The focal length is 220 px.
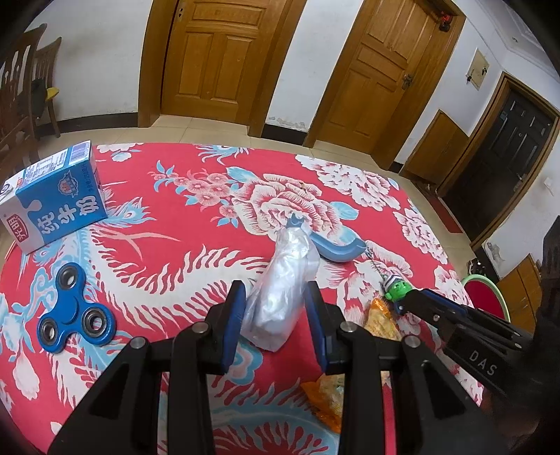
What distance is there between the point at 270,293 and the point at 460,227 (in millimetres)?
2758

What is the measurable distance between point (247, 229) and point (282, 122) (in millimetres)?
1552

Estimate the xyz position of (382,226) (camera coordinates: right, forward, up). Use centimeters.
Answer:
(13.7, 25.7, 0.7)

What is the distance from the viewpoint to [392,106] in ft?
5.38

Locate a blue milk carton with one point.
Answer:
(59,206)

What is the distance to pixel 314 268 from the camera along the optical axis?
0.13 meters

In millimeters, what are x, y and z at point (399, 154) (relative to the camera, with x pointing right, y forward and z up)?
(1246, 1846, 784)

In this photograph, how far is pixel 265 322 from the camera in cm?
10.4

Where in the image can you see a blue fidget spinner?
(75, 315)

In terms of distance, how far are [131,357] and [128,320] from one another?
7.2cm

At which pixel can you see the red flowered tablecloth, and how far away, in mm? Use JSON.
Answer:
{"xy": [182, 224], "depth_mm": 172}

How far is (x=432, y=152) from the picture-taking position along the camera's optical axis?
5.813ft

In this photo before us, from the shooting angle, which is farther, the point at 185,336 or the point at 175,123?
the point at 175,123

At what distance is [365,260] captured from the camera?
205mm

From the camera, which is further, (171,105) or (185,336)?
(171,105)

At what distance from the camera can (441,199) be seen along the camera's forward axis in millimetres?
2133

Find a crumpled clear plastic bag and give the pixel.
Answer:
(290, 266)

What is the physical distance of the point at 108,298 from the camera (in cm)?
11.1

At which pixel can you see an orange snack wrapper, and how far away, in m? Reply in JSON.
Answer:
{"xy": [379, 315], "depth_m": 0.146}

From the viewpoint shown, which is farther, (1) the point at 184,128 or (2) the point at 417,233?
(1) the point at 184,128

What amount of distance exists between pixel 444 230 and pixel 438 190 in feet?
2.75

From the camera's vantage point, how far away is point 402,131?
5.386 feet
